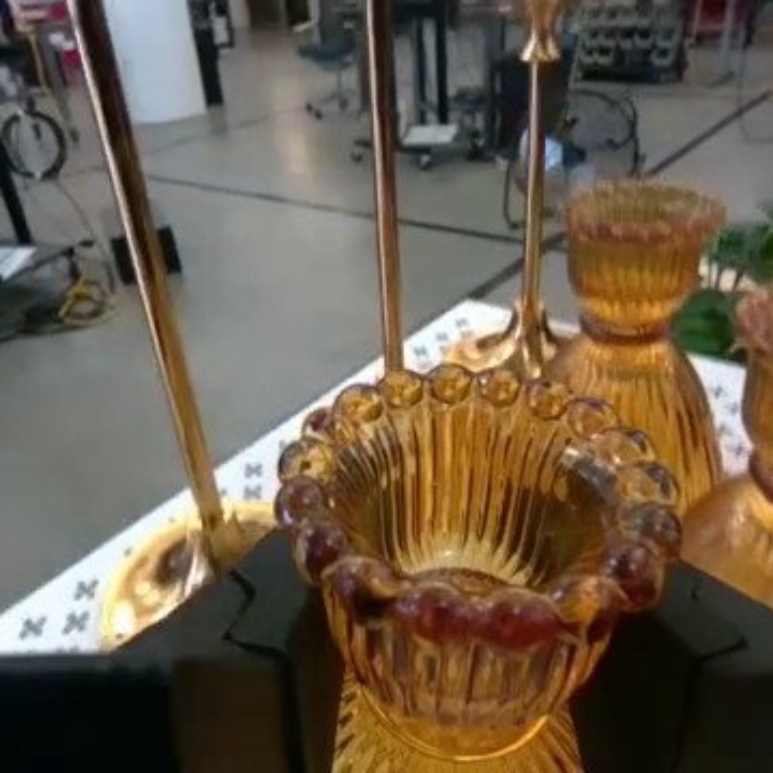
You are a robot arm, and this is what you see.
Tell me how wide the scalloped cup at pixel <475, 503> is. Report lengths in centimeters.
4.3 centimeters

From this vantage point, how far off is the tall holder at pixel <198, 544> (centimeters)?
17.5 centimeters

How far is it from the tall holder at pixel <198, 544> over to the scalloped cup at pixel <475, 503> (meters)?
0.098 meters

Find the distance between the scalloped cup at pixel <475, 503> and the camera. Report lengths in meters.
0.100 meters

